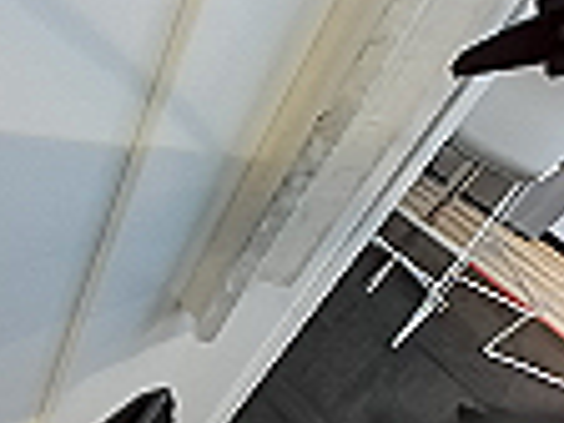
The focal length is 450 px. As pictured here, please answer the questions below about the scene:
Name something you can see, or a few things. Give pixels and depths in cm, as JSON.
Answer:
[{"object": "floor", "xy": [365, 375], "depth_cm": 162.2}]

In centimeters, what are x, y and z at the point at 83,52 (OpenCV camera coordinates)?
(-4.8, -3.8, 10.5)

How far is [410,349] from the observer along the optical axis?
6.107 feet

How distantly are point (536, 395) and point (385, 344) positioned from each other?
0.723 m

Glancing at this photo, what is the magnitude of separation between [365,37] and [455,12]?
71 mm

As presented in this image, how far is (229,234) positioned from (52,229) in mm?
94

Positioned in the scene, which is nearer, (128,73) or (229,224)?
(128,73)

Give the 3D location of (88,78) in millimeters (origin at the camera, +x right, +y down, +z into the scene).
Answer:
(-49, -34, 111)

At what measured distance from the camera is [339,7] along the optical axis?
0.555 feet

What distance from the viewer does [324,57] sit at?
6.93 inches

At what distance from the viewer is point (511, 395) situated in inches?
75.79

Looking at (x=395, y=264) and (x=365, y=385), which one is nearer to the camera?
(x=365, y=385)

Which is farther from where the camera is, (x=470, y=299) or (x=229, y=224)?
(x=470, y=299)

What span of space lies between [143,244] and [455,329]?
217.8 centimetres

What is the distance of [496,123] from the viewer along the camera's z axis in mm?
1502

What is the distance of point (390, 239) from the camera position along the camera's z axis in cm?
249.9

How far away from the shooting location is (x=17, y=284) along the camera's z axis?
14.1 centimetres

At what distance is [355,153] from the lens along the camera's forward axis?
0.246 meters
